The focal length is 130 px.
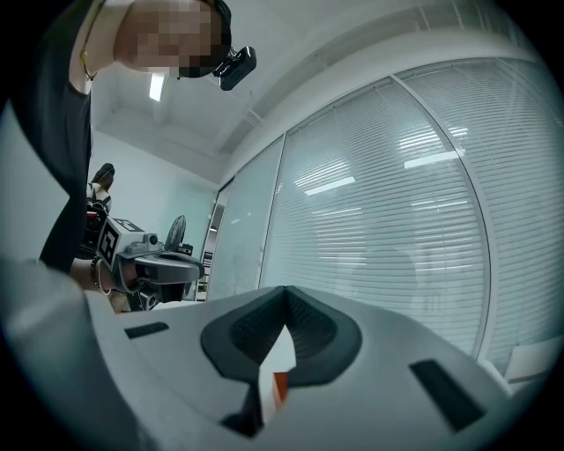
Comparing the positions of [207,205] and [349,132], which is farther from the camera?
[207,205]

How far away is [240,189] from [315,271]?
52.74 inches

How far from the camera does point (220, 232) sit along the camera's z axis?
1.592 meters

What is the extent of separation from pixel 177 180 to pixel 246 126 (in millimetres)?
1764

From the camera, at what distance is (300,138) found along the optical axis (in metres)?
0.944

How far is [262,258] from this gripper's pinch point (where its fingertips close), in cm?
81.5

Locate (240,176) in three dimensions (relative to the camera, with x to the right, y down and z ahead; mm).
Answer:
(-609, -618, 1720)

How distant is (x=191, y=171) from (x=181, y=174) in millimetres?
239

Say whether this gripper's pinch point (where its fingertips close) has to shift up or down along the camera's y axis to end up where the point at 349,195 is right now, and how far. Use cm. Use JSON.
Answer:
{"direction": "up", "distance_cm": 16.9}

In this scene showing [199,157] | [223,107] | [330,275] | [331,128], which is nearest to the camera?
[330,275]

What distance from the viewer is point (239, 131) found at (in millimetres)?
2483

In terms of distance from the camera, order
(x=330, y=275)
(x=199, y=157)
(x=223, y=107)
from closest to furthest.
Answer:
(x=330, y=275) → (x=223, y=107) → (x=199, y=157)

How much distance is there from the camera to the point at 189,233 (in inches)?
82.72

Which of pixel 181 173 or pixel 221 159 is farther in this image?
pixel 221 159

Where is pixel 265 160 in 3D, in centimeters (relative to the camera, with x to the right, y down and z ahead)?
(-19.0, -61.8, 127.1)

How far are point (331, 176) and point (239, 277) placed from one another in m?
1.010

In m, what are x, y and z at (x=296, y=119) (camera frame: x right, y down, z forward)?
(0.115, -0.967, 1.069)

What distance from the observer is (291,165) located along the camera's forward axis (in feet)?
3.032

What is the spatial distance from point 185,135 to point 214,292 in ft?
10.908

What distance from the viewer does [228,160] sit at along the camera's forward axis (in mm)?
2902

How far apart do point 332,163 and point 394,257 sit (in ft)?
1.755

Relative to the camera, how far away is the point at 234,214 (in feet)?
4.653

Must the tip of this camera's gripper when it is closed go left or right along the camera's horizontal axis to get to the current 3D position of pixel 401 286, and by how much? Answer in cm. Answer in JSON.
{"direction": "right", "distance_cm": 37.9}

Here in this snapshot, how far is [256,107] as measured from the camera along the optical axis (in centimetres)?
194.7

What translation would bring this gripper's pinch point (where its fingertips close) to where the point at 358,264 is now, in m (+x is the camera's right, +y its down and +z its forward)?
(0.281, 0.108, 0.335)

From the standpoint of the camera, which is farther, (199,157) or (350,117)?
(199,157)

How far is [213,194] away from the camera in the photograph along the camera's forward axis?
8.401 ft
